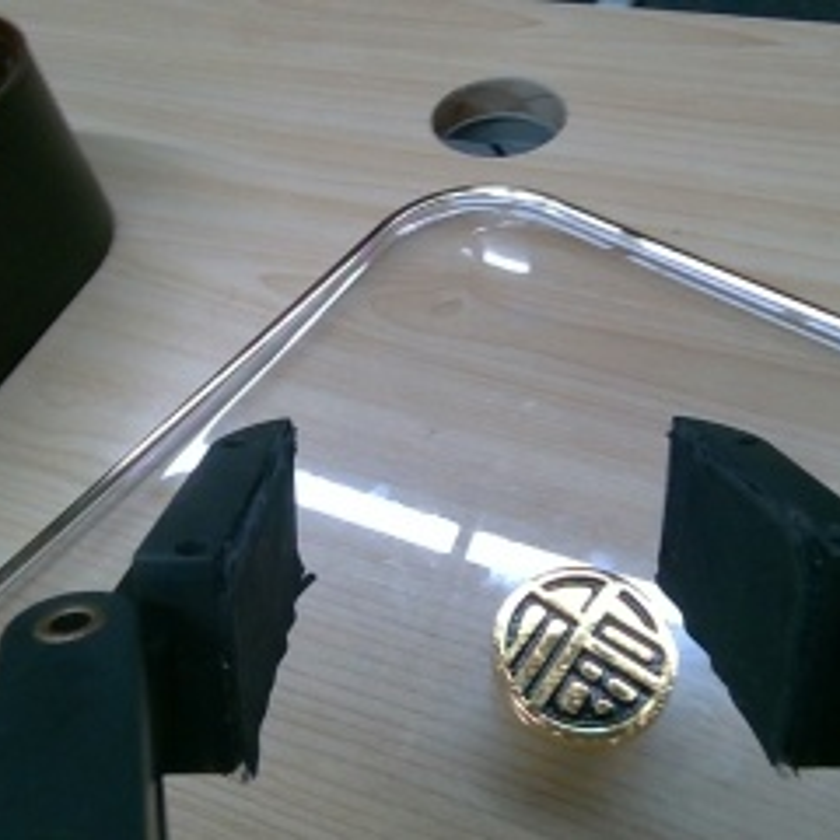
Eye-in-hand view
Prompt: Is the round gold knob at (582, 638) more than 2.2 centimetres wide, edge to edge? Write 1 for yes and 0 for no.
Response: 1

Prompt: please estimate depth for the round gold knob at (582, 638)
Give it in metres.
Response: 0.161 metres or so.

